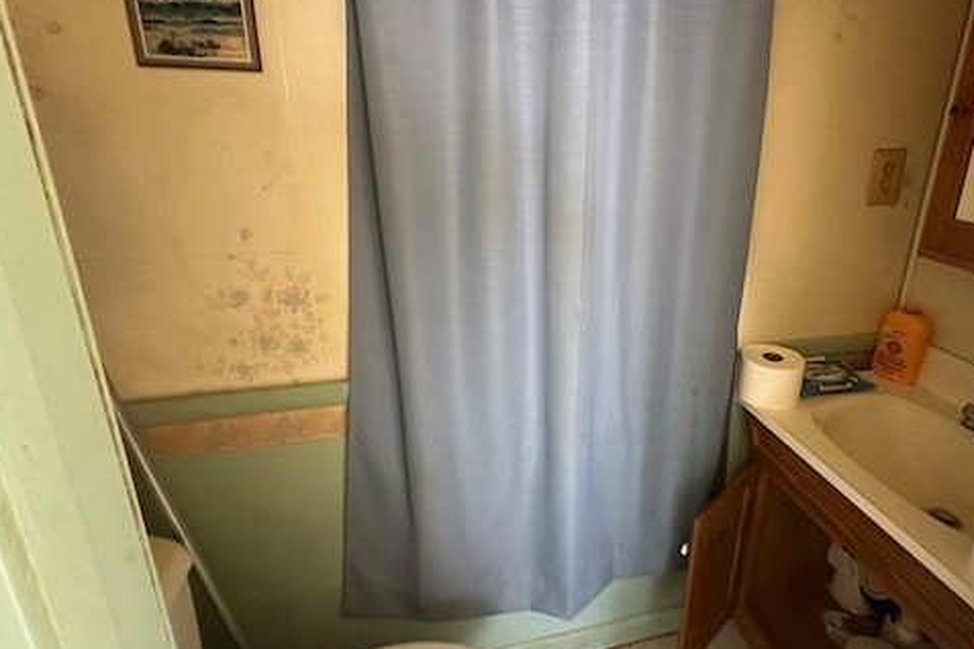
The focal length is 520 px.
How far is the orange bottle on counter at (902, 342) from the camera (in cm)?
137.7
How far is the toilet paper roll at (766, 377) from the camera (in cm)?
125.8
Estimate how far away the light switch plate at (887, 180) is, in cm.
130.0
